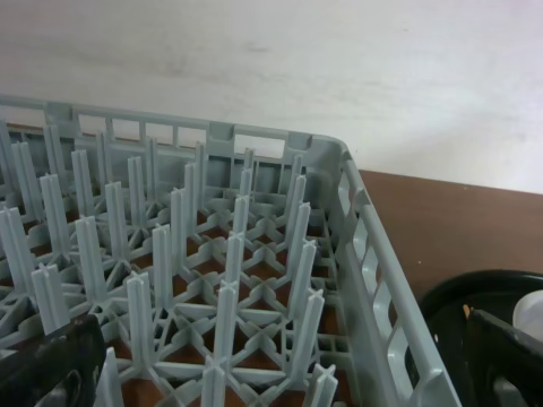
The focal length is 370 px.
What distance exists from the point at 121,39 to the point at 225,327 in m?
0.490

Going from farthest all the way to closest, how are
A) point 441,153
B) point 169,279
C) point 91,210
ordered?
1. point 441,153
2. point 91,210
3. point 169,279

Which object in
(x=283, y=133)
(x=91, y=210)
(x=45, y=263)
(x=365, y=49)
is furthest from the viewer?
(x=365, y=49)

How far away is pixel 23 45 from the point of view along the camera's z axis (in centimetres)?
56.4

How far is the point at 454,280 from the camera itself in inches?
14.28

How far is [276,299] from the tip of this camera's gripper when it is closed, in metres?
0.231

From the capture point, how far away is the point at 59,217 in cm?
32.2

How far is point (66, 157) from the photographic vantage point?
440 mm

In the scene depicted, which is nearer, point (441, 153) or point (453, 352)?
point (453, 352)

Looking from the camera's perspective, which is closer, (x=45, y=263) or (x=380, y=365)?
(x=380, y=365)

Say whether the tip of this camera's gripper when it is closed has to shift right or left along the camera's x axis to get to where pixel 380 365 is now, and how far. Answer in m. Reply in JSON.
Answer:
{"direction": "right", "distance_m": 0.066}

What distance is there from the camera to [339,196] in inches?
15.27

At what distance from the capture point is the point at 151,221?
402 millimetres

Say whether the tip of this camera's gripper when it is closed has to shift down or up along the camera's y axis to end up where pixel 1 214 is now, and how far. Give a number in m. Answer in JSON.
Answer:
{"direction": "up", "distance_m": 0.027}

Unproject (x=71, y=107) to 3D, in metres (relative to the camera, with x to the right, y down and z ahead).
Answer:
(-0.234, -0.112, 0.439)

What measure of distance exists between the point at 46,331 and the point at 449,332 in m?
0.320

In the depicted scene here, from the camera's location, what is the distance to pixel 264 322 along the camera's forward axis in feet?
0.991

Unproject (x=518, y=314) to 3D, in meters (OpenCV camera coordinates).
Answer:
(0.241, 0.109, 0.346)

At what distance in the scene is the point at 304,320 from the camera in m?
0.232

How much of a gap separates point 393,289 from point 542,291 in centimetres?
23.8

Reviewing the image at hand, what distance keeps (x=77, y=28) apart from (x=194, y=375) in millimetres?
532

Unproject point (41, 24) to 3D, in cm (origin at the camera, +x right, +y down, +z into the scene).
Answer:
(-33.8, -26.4, 54.9)

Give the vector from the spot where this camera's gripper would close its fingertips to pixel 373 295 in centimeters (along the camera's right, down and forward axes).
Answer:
(7.2, 3.4, 17.1)

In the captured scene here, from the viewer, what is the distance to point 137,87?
23.07 inches

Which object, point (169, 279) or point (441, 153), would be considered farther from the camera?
point (441, 153)

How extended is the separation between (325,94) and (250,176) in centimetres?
24.0

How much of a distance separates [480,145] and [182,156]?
48.5cm
